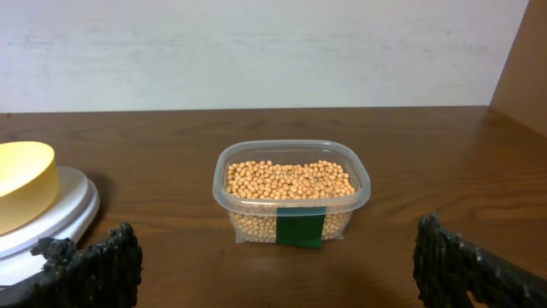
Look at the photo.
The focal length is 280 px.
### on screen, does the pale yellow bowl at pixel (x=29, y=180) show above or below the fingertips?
Above

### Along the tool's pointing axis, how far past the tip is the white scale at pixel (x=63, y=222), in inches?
6.0 inches

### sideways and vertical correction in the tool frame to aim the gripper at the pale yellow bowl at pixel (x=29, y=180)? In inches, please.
Left: 8.9 inches, then down: 2.3 inches

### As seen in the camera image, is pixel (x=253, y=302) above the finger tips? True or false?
False

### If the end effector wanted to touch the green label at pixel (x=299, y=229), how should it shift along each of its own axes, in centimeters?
Right: 2.7 centimeters, then down: 11.0 centimeters, then forward: 14.4 centimeters

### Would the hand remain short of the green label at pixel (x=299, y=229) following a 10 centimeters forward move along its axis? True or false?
True

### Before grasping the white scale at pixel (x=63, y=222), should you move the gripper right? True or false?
False

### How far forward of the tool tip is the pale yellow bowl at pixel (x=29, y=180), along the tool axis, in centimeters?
14.9 centimeters

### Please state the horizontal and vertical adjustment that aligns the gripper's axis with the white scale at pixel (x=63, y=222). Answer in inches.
Left: 8.4 inches, then down: 4.4 inches

